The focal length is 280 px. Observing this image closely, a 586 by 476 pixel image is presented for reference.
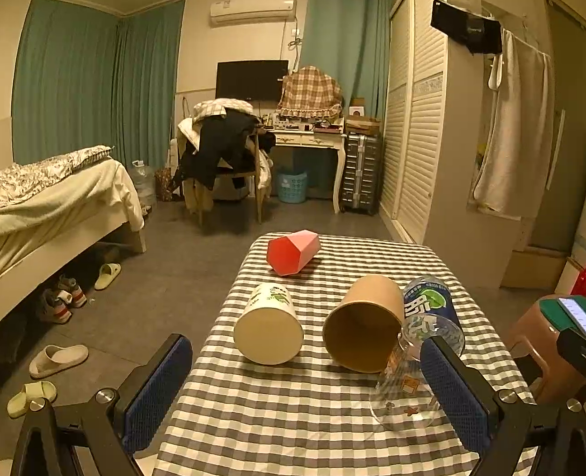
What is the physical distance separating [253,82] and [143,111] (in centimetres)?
147.5

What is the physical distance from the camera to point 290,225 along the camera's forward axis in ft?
6.93

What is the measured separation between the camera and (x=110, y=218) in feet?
4.12

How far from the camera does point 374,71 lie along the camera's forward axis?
228.8 centimetres

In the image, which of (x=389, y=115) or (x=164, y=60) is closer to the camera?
(x=389, y=115)

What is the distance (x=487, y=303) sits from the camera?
3.953ft

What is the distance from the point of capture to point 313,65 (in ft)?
7.76

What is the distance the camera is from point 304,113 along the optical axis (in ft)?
7.77

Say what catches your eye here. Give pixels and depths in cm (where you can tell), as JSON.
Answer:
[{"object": "bed", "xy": [36, 229]}, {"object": "wardrobe", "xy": [424, 129], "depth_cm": 145.8}, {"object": "pink faceted cup", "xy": [293, 250], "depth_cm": 42.9}, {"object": "clear glass", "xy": [404, 389]}, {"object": "brown paper cup", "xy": [363, 324], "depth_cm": 31.9}, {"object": "white paper cup", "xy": [267, 325], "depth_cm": 26.1}]

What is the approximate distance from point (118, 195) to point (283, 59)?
2.07 meters

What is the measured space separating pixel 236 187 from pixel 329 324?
7.479 ft

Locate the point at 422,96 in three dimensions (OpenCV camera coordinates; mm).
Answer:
(816, -928, 1482)

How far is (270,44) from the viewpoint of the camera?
2.34m

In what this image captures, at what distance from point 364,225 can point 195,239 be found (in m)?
1.29

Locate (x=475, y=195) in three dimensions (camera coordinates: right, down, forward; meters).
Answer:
(0.895, -0.225, 1.152)

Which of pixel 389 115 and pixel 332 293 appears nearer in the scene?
pixel 332 293

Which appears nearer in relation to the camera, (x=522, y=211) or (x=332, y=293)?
(x=332, y=293)

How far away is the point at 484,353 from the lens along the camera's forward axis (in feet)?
0.89
